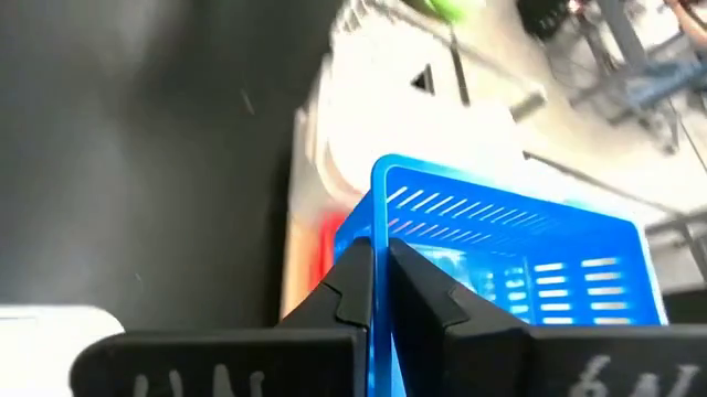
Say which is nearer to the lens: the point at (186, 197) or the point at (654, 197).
Comparing how far the point at (186, 197) and the point at (654, 197) are from the camera, the nearer is the point at (186, 197).

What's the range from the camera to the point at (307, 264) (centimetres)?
In camera coordinates, the point at (307, 264) has a depth of 30 centimetres.

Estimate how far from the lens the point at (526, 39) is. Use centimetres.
Relative to the camera, the point at (526, 39) sits at a depth of 302 centimetres.

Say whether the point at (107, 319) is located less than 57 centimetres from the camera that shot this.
yes

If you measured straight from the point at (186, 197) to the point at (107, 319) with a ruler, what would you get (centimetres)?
The Euclidean distance from the point at (186, 197) to the point at (107, 319) measures 11 centimetres.

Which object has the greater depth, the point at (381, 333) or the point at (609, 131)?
For the point at (381, 333) versus the point at (609, 131), the deeper object is the point at (609, 131).

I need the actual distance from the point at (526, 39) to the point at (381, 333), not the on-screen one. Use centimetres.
Going straight from the point at (526, 39) to the point at (381, 333) covers 357 centimetres.

